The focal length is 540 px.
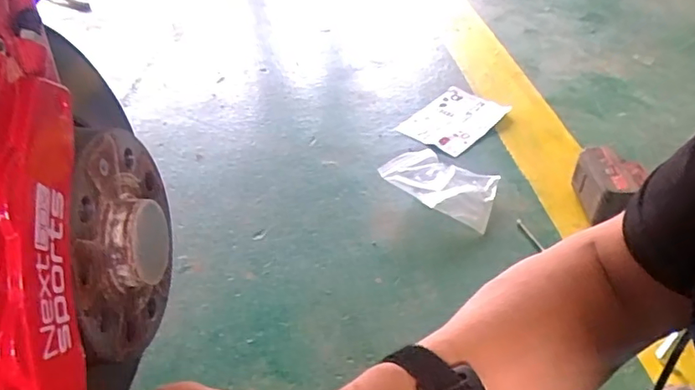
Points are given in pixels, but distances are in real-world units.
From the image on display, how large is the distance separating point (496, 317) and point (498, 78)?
0.878 meters

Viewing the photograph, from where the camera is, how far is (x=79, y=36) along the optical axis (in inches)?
54.28

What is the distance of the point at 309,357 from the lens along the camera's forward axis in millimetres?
646

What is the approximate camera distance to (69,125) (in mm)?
252

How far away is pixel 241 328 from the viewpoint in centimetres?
68.1

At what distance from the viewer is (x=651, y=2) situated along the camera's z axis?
1328 mm

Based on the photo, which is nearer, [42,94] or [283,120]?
[42,94]

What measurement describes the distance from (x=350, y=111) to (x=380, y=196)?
0.237m

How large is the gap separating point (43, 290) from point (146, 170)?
0.171m

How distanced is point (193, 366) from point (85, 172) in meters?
0.408

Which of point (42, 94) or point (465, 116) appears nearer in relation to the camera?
point (42, 94)

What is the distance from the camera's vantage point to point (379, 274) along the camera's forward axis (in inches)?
28.81

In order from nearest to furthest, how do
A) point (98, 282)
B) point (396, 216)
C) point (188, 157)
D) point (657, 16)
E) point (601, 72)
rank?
1. point (98, 282)
2. point (396, 216)
3. point (188, 157)
4. point (601, 72)
5. point (657, 16)

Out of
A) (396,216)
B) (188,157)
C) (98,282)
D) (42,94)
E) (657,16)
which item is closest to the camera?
(42,94)

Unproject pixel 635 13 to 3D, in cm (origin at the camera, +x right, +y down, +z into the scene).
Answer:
(68.7, -43.3, 128.1)

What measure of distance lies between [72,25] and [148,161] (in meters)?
1.180

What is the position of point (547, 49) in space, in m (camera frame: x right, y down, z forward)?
(0.438, -0.319, 1.177)

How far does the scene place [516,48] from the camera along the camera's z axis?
1195mm

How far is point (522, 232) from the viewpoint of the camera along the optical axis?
2.544 feet

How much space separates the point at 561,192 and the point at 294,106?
20.52 inches

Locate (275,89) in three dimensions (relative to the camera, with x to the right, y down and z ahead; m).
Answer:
(-0.150, -0.217, 1.108)

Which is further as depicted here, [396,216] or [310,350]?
[396,216]

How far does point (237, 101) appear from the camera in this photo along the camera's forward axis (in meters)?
1.091
